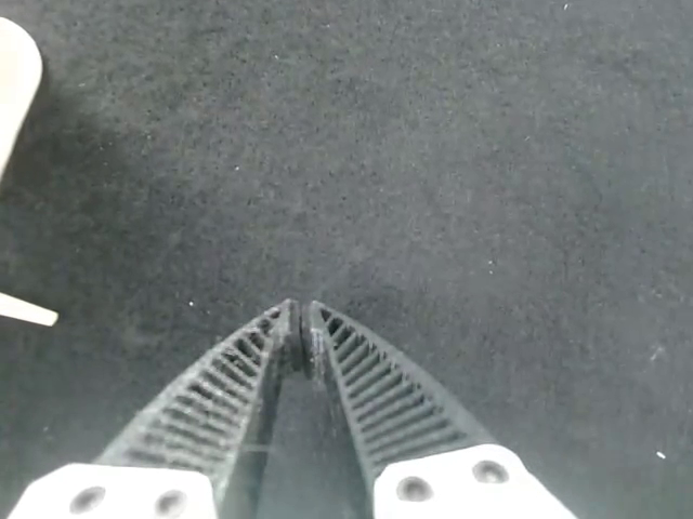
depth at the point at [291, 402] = 139 millimetres
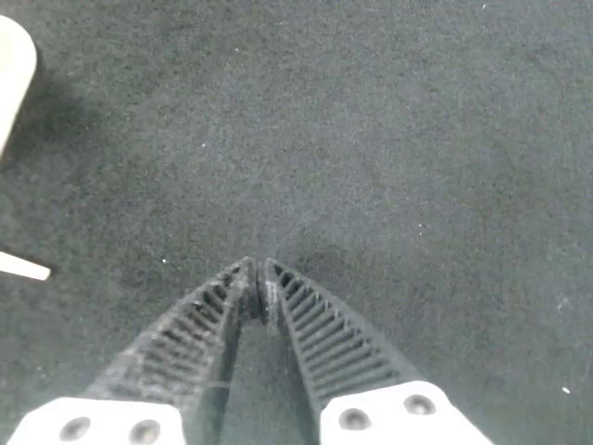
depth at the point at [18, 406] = 131 millimetres
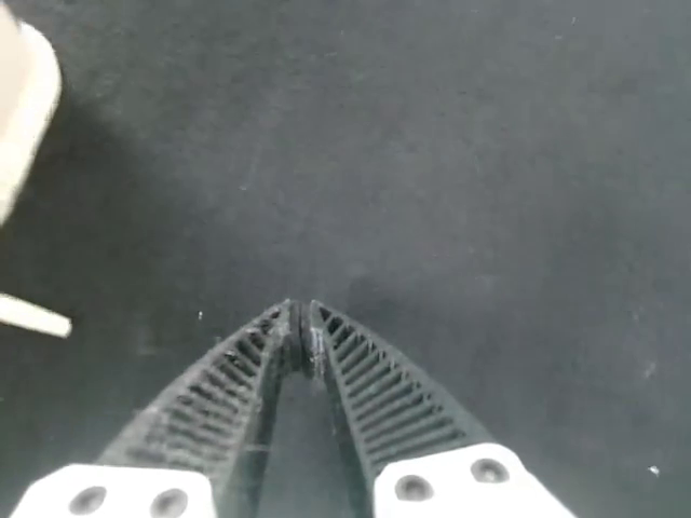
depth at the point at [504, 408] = 158 millimetres
